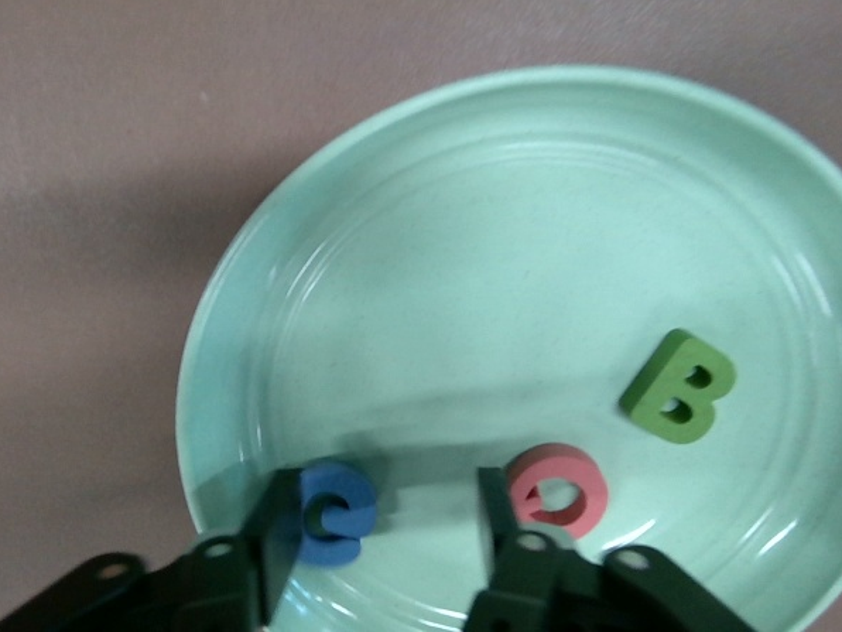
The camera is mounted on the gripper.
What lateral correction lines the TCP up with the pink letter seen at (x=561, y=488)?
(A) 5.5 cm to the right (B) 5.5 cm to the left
A
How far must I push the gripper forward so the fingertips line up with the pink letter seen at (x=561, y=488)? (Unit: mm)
10 mm
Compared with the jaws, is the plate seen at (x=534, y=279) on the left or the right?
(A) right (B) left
A
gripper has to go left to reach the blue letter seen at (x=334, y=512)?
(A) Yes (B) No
A
